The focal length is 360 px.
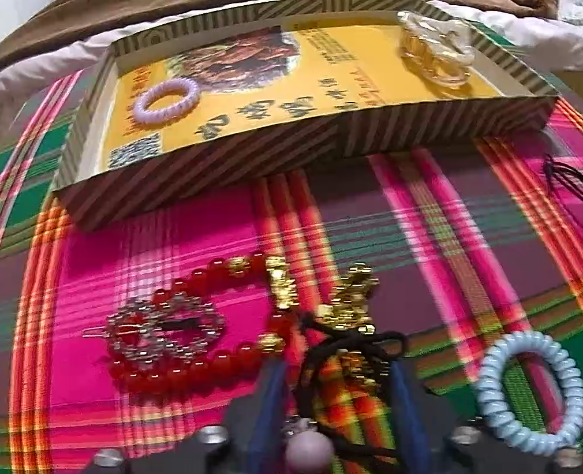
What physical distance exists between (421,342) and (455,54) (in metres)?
0.208

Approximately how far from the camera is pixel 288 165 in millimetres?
186

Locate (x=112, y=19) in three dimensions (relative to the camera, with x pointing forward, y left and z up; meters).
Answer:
(0.554, 0.375, 0.445)

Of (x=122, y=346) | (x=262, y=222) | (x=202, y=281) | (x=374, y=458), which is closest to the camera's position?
(x=374, y=458)

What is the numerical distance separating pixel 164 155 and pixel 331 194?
85mm

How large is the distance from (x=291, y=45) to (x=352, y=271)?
0.790 feet

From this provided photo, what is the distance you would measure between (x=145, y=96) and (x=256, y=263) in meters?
0.180

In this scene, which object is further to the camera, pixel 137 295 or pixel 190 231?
pixel 190 231

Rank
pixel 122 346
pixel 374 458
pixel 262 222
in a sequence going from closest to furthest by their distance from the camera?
1. pixel 374 458
2. pixel 122 346
3. pixel 262 222

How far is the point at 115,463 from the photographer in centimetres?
6.3

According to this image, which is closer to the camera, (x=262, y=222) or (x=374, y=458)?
(x=374, y=458)

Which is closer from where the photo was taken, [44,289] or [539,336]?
[539,336]

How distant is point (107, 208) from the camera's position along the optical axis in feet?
0.551

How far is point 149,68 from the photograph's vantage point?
0.296m

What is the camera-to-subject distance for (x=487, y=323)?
13.1cm

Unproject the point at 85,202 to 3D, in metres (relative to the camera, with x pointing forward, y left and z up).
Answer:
(0.159, 0.106, 0.020)

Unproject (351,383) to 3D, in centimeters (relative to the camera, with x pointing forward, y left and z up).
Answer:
(12.2, -2.1, -5.4)

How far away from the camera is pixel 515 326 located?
12.8cm

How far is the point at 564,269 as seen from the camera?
143 mm

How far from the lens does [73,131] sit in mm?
184

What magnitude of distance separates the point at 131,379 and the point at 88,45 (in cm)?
66.6

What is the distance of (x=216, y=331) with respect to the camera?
0.443ft

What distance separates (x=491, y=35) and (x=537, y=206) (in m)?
0.320
